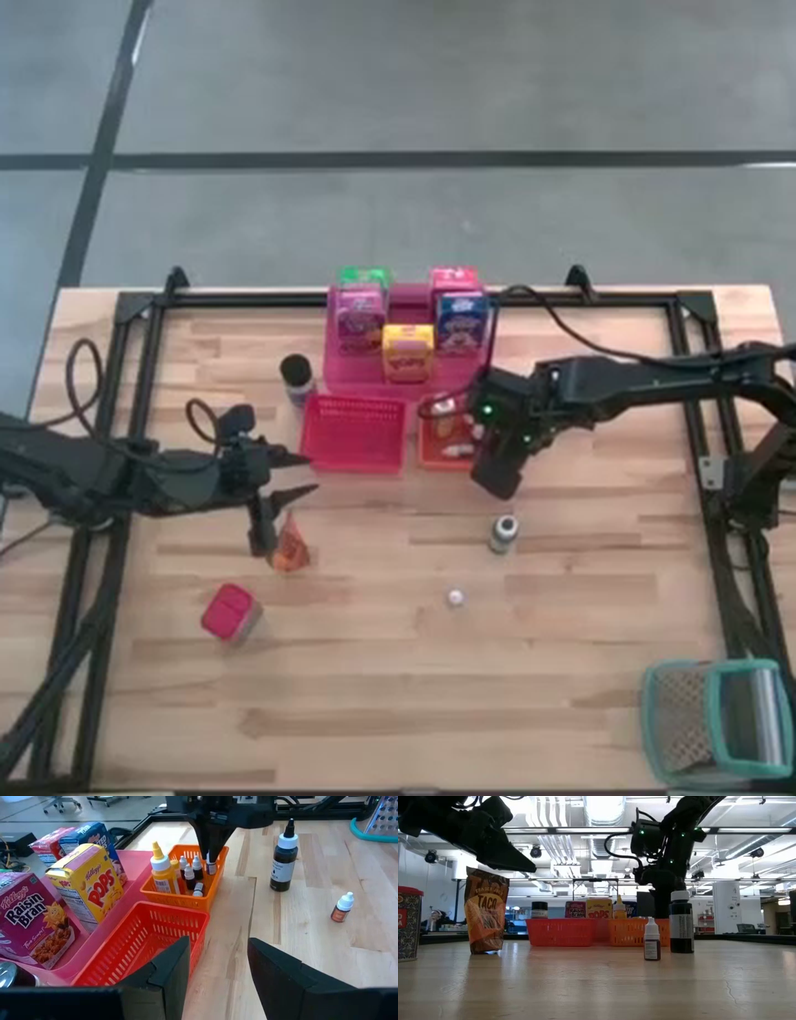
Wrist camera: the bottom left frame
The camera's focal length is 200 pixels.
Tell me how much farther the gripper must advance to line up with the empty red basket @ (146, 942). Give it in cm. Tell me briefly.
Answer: 17.4 centimeters forward.
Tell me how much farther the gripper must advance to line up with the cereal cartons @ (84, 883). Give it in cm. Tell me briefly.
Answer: 16.1 centimeters forward.
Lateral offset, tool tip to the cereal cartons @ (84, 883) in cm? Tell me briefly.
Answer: Roughly 16.3 centimeters to the left.
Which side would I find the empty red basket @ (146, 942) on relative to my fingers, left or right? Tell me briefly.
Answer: Left, that's it.
